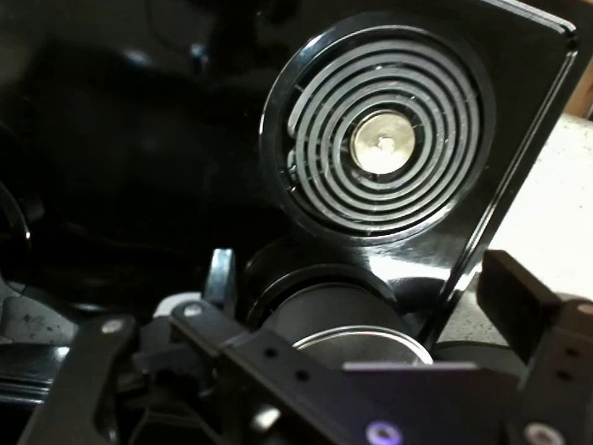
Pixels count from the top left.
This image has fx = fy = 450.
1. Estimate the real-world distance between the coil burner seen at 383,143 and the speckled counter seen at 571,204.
30.2 cm
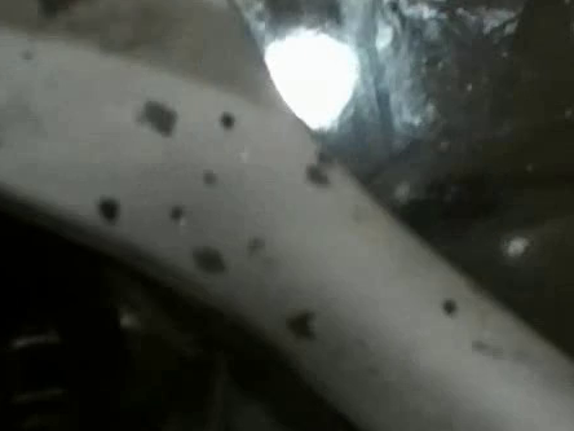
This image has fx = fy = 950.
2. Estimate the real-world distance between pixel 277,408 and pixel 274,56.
8.1 cm
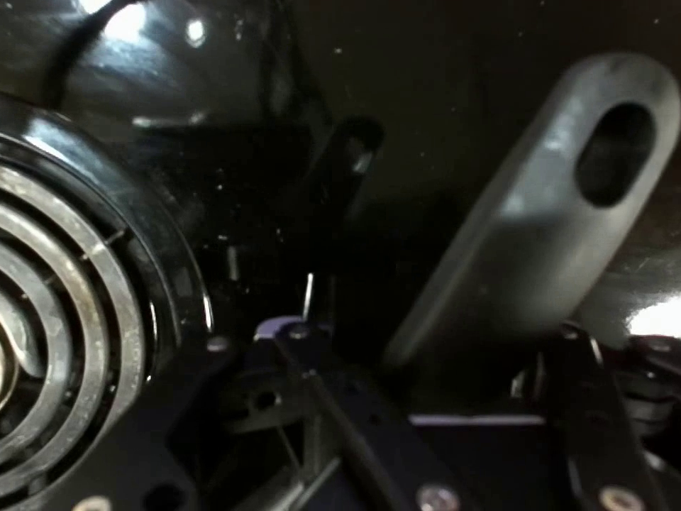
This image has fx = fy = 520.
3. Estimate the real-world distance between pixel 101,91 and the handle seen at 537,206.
14.2 cm
